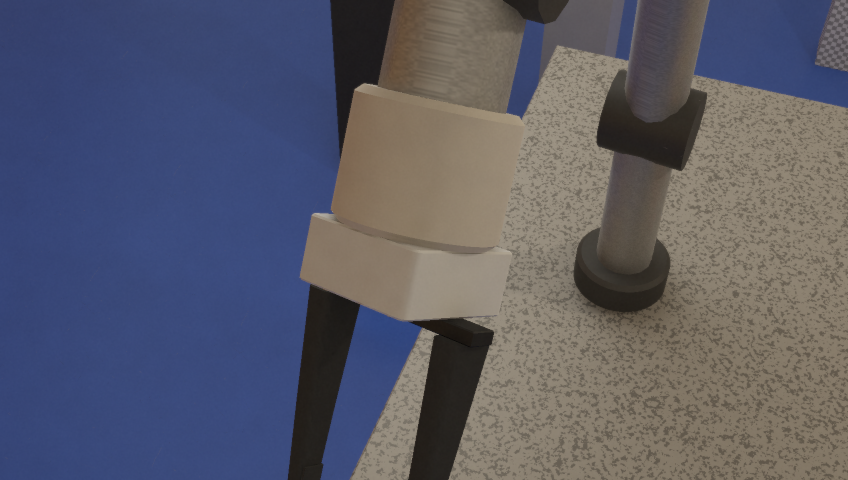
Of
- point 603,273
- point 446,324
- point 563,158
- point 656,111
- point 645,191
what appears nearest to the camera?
point 446,324

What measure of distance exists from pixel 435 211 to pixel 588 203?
0.72m

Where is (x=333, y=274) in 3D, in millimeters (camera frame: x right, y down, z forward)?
(-34, 13, 402)

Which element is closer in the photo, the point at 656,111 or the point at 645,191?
the point at 656,111

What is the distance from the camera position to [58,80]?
99.49 inches

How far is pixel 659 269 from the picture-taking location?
38.33 inches

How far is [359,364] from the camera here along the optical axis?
6.388 ft

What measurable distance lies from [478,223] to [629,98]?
484 mm

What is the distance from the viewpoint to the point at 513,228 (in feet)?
3.47

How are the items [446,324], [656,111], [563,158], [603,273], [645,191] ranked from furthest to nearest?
[563,158] > [603,273] > [645,191] > [656,111] > [446,324]

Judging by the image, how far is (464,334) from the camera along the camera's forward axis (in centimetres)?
39.1

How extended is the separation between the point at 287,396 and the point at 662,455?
1.11 m

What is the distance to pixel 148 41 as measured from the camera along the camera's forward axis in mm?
2640

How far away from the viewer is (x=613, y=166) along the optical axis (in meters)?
0.91

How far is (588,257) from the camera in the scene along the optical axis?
98.3 cm

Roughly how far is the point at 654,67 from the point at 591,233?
9.41 inches

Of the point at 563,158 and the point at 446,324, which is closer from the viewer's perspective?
the point at 446,324

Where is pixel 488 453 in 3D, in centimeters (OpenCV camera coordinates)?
(5.3, 17.4, 87.6)

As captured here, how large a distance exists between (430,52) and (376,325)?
5.404 feet

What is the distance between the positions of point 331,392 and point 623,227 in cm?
53.2

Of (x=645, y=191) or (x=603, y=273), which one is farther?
(x=603, y=273)

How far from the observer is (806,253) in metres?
1.04

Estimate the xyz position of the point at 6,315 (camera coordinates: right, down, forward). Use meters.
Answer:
(-0.785, 0.142, 2.021)
